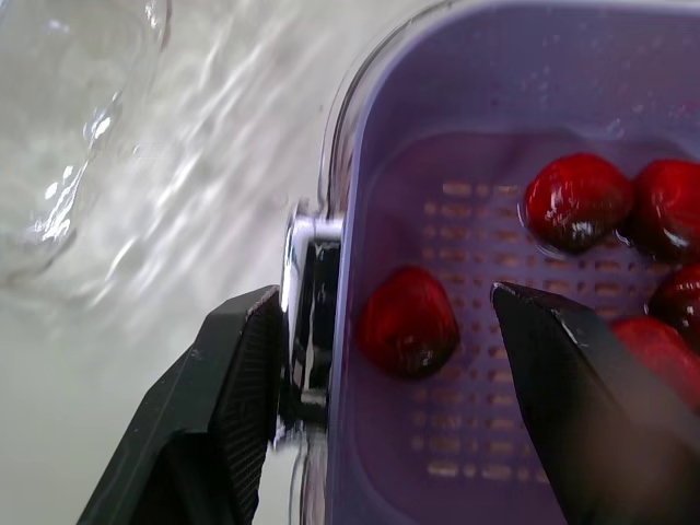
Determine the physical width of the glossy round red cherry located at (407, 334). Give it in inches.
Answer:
That'd be about 1 in.
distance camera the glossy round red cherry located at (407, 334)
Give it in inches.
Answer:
Looks like 5 in.
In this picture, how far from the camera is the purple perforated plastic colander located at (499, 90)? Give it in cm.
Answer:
Maybe 12 cm.
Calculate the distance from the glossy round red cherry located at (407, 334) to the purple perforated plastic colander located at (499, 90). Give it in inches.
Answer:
My estimate is 3 in.
